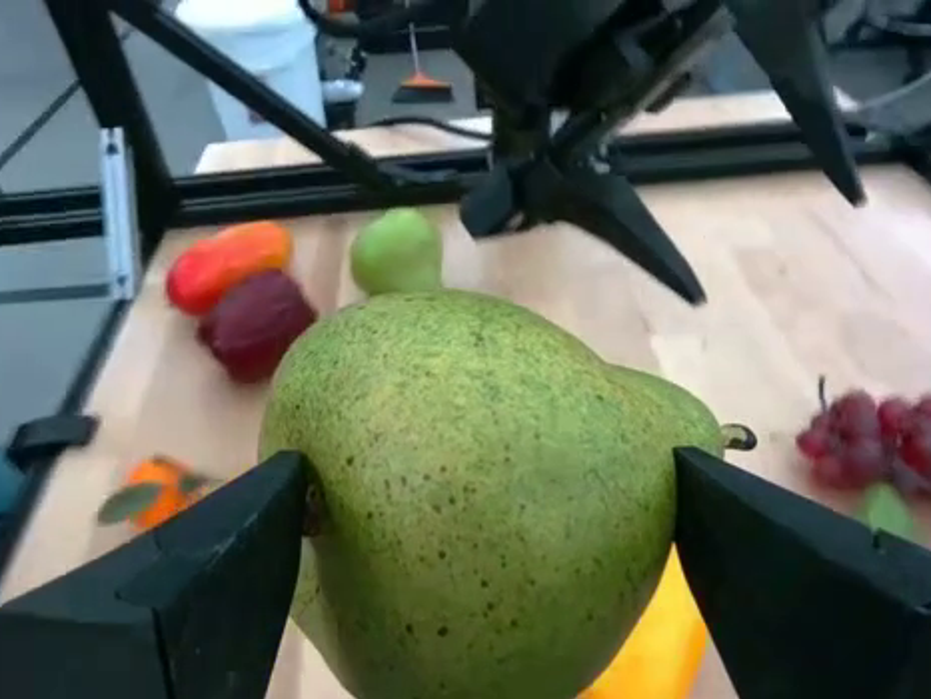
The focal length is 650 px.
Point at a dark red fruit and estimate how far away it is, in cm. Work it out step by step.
Pixel: (260, 316)
Endpoints: (221, 361), (297, 284)
Span in pixels = sqrt((297 - 221)**2 + (361 - 284)**2) = 108 px
Physical span ~ 7.5 cm
Depth = focal length * physical span / span in pixels = 650 * 7.5 / 108 = 45.1 cm
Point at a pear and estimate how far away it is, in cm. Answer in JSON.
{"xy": [486, 442], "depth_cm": 9.1}
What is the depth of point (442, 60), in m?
3.135
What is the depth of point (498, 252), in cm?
56.4
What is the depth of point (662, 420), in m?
0.110
